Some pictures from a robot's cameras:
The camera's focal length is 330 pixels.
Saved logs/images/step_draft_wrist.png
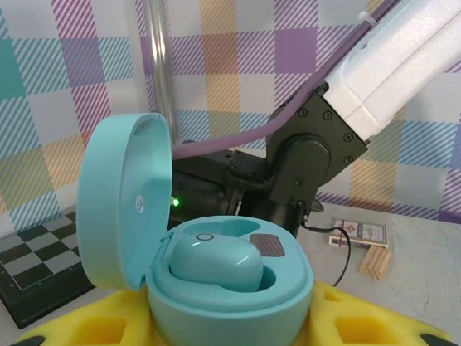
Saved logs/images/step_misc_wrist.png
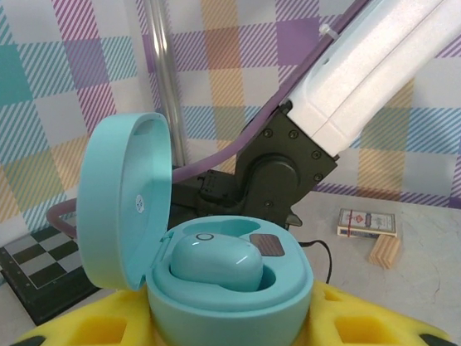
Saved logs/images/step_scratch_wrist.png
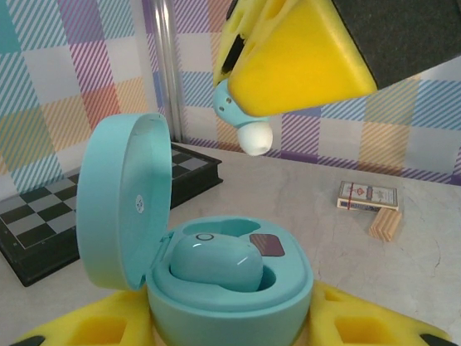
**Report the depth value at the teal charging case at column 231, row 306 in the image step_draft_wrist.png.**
~6 cm

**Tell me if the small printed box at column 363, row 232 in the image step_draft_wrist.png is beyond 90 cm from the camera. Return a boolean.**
false

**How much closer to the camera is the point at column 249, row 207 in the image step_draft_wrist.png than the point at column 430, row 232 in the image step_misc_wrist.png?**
24 cm

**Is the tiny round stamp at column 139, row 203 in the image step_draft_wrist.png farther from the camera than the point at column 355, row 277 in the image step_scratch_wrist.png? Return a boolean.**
false

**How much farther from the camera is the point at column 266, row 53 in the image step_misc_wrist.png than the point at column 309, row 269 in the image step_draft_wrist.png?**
64 cm

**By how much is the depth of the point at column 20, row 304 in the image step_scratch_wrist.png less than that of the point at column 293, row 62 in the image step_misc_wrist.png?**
32 cm

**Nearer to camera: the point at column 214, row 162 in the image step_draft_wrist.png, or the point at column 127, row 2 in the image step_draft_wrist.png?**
the point at column 214, row 162 in the image step_draft_wrist.png

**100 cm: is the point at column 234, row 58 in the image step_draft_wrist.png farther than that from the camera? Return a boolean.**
false

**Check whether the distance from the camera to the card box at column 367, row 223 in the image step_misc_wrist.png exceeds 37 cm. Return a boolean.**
true

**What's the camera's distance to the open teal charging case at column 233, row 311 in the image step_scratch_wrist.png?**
~6 cm

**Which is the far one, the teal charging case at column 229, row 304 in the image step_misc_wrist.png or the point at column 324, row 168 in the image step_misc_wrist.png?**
the point at column 324, row 168 in the image step_misc_wrist.png

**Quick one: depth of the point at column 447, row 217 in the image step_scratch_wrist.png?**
~48 cm

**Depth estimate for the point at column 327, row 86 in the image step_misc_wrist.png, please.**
~21 cm

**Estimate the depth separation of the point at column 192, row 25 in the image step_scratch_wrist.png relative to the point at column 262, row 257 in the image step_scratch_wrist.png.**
~68 cm

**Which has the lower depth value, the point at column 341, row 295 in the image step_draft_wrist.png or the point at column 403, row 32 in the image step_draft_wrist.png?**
the point at column 341, row 295 in the image step_draft_wrist.png

